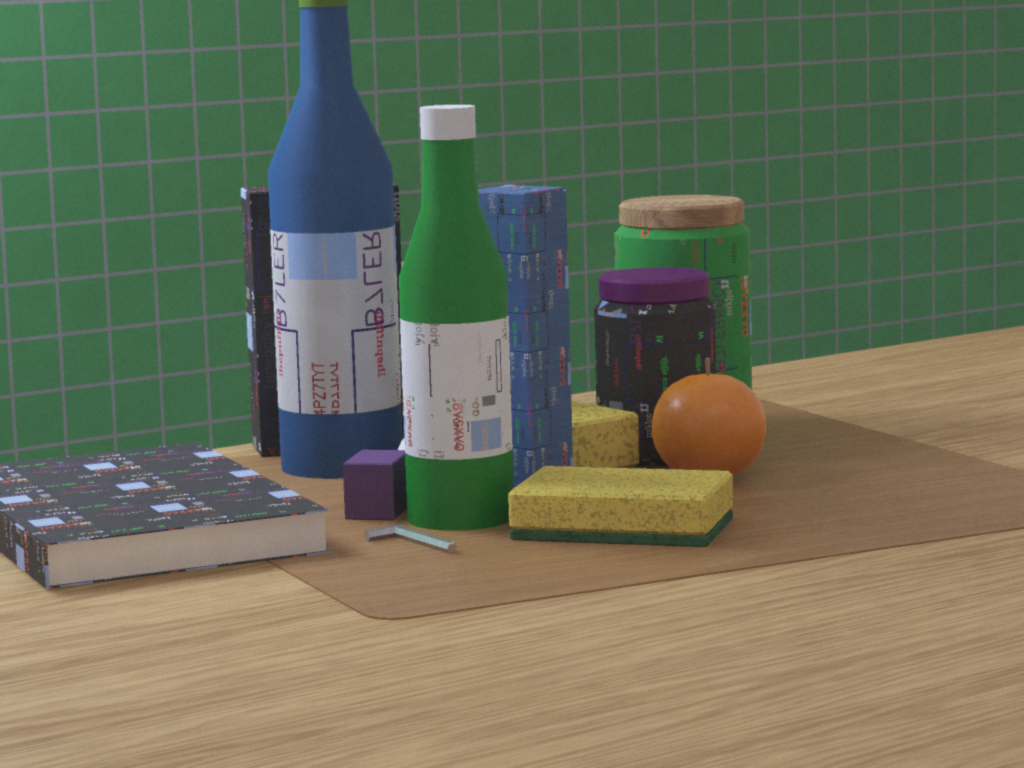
depth at the jar near 650,340 ... 5.3 feet
the hex key near 410,537 camera distance ... 4.7 feet
estimated 3D distance, the jar near 650,340 to the sponge near 621,506 ... 0.7 feet
depth reading for the bottle near 454,341 ... 4.7 feet
